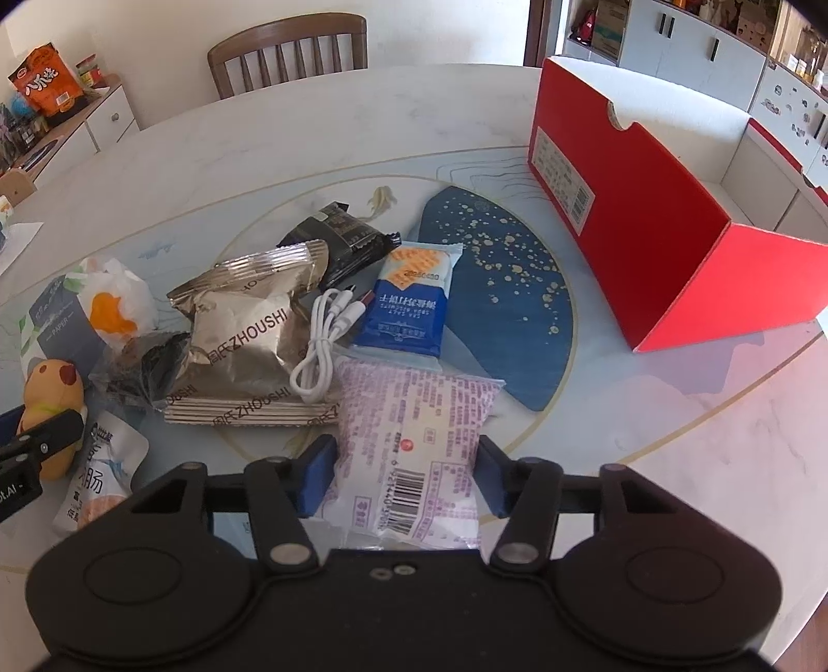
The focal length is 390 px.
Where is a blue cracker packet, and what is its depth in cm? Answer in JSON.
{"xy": [412, 305], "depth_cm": 21.0}
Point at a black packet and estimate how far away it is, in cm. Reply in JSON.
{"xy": [344, 238], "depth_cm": 21.7}
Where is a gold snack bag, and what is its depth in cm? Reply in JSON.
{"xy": [244, 331], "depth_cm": 17.6}
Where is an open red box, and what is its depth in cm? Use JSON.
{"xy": [668, 228], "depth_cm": 15.5}
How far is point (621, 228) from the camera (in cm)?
19.9
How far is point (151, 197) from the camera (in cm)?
31.5
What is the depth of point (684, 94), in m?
0.230
